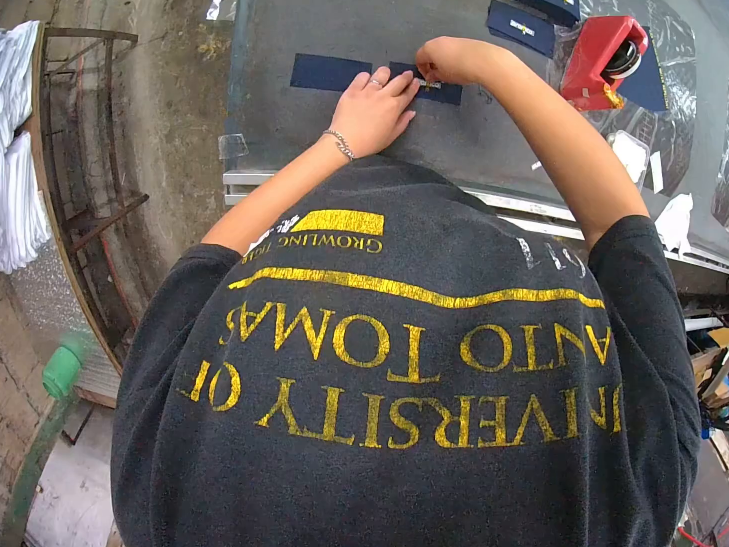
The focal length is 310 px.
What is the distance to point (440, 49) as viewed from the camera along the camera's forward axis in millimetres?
274

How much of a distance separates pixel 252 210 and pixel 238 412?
0.221 metres

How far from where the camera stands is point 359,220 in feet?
0.622

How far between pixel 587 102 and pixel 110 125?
1541 mm

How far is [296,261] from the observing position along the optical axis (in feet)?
0.574

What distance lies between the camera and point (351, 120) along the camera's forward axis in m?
0.333

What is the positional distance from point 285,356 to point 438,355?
0.257ft

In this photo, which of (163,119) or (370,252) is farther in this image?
(163,119)

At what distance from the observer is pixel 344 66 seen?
1.189 ft

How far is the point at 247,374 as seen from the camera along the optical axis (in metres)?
0.139

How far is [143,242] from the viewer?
1.290 metres

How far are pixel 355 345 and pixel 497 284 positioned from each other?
89 millimetres

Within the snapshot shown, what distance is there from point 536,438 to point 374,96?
368mm

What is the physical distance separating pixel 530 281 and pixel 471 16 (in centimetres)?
41.6

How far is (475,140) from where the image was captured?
1.356 feet

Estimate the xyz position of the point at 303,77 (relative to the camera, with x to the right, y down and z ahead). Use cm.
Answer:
(-8.9, -27.8, 36.7)

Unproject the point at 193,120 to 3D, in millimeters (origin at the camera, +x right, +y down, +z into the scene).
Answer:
(-731, -640, 1031)

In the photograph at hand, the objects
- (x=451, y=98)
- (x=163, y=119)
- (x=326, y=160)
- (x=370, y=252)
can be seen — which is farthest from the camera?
(x=163, y=119)

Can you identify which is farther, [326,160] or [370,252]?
[326,160]

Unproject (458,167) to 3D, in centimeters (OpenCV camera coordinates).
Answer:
(14.3, -16.3, 43.6)

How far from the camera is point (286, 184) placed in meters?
0.311

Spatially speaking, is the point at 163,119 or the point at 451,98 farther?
the point at 163,119

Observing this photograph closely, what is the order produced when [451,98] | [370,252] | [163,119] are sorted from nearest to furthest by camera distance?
[370,252]
[451,98]
[163,119]
